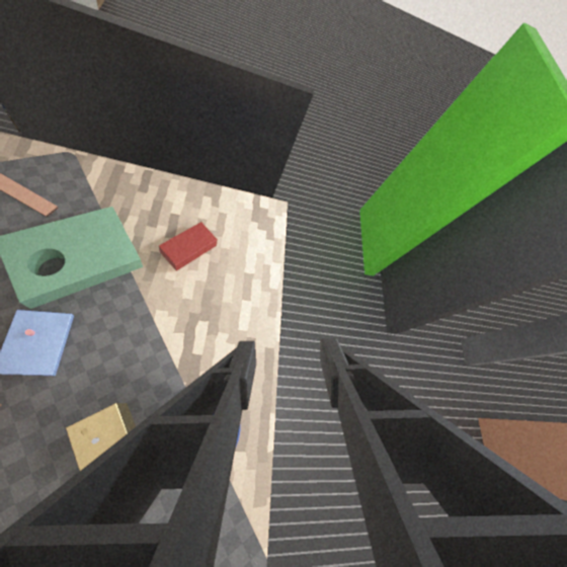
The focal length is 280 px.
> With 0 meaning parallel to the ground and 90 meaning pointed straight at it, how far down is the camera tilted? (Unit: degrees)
About 62°.
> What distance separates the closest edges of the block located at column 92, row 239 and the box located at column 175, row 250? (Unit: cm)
About 3.2 cm.
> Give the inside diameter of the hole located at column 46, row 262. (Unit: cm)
About 4.2 cm.
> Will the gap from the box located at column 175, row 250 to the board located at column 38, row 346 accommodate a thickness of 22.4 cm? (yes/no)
No.
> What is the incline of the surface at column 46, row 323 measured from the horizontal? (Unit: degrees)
About 0°.
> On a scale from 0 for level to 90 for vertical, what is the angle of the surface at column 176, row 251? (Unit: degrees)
About 0°.
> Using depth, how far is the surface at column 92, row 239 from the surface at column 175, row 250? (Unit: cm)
About 11.3 cm.
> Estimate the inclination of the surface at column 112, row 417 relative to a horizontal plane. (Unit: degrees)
About 0°.
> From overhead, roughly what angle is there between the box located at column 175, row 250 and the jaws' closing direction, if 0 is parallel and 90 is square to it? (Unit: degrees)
About 43°.
